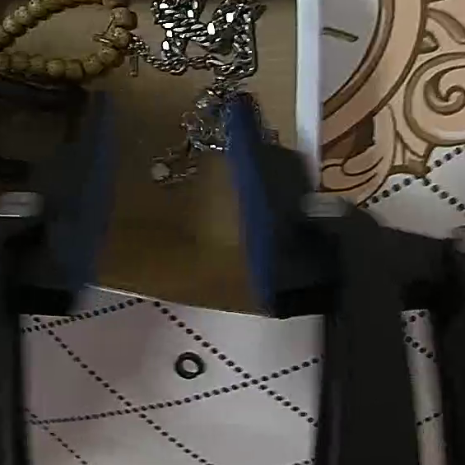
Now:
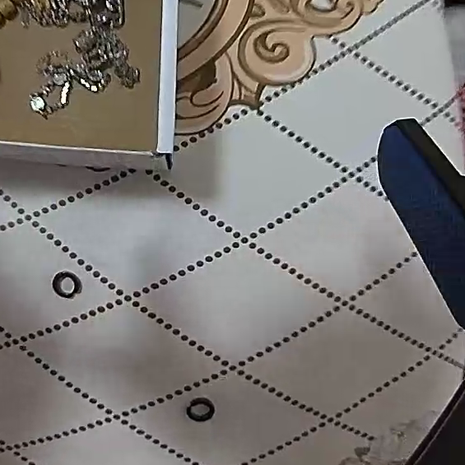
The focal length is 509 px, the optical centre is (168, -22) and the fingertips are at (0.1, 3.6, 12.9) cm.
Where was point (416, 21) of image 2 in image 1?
out of view
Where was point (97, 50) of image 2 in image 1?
[225, 109]
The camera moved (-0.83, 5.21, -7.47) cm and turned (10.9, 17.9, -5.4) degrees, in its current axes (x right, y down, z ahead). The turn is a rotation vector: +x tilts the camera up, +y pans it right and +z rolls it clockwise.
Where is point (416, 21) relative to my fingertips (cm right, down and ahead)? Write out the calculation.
In image 1: out of view, so can't triangulate
Depth by eye ~ 26.7 cm
Right of the camera ~ 14.2 cm
Down from the camera ~ 2.5 cm
From the fingertips = (right, down, depth) - fingertips = (14.2, 2.5, 26.7) - (0.1, 3.6, 12.9) = (14.1, -1.1, 13.8) cm
Would the fingertips close on that exact spot? no
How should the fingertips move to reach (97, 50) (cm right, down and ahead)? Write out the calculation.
In image 1: (225, 109)
Lens distortion: small
Without the rotation = (225, 109) rotated by (-10.9, -17.9, 5.4) degrees = (44, 221)
Disparity in y = 221 - 50 = 171 px
Pixels from centre = 221 - (-22) = 243 px
Depth = (focal length * move down - pixels from centre * move ahead) / disparity = (509 * 5.21 - 243 * (-7.47)) / 171 = (2651.89 - (-1815.21)) / 171 = 4467.1 / 171 = 26.1 cm
Right of the camera = (x - centre x) * depth / focal length = (97 - 168) * 26.1 / 509 = -3.6 cm
Down from the camera = (y - centre y) * depth / focal length = (50 - (-22)) * 26.1 / 509 = 3.7 cm
From the fingertips = (right, down, depth) - fingertips = (-3.6, 3.7, 26.1) - (0.1, 3.6, 12.9) = (-3.7, 0.1, 13.2) cm
Would the fingertips close on that exact spot? no
